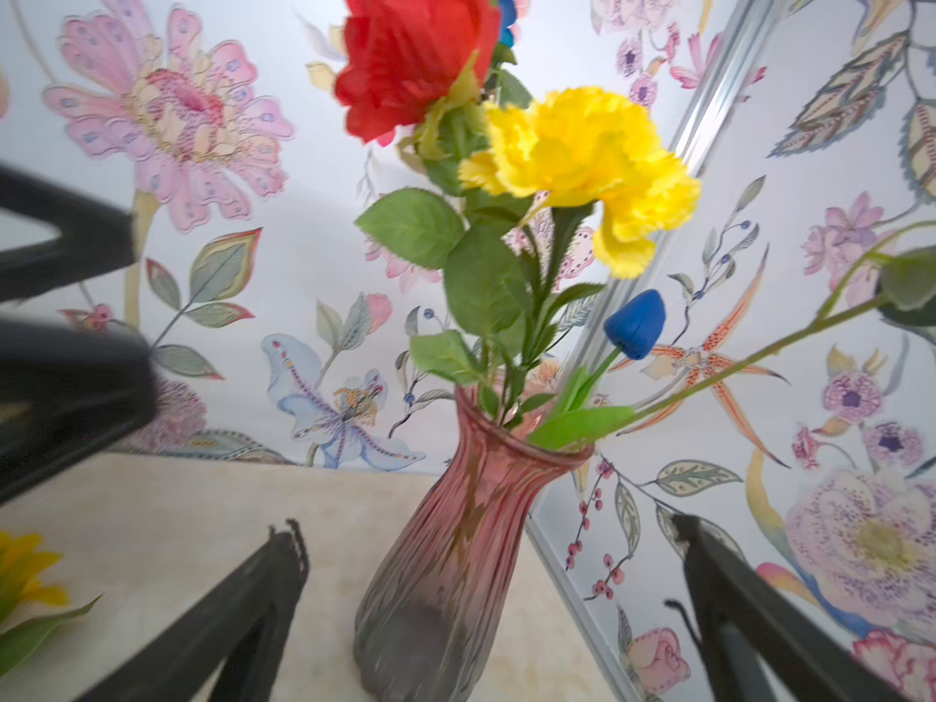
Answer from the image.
Q: Which of the ruffled yellow flower near <575, 147> and the blue tulip near <634, 327> has the smaller distance to the fingertips?
A: The ruffled yellow flower
Q: If the hand keeps moving straight where it points, how far until the fingertips are level with the pink vase, in centimeters?
A: 9.2 cm
Q: In this camera frame, is the pink vase above or below where the gripper is pointing, i.e. should it move up or down?
A: Down
Q: Measure the sideways offset of the pink vase from the jaws. Answer in centimeters.
A: Left: 4.3 cm
